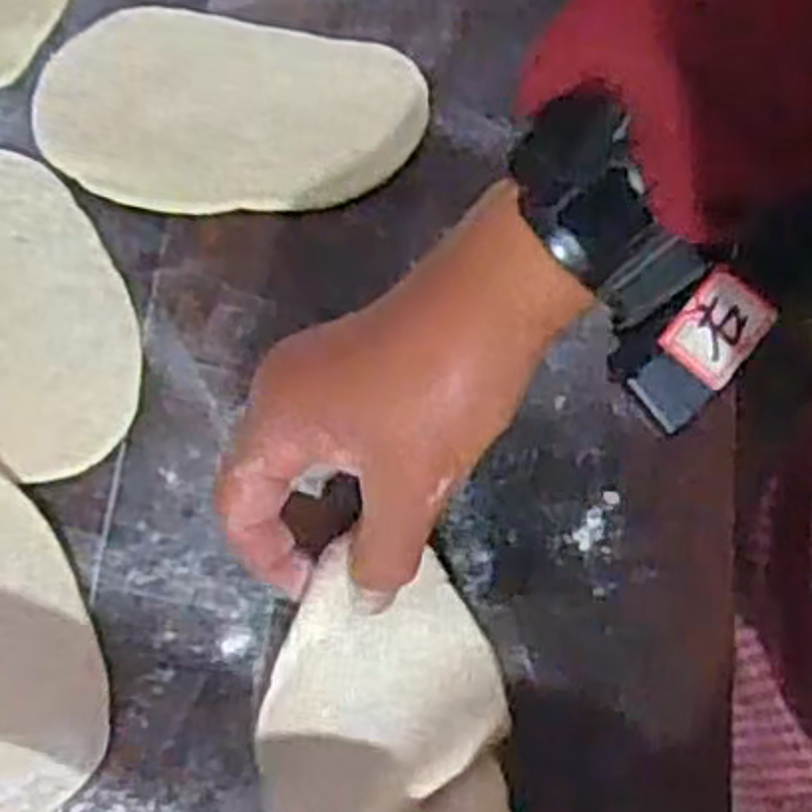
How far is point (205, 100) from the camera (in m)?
0.475
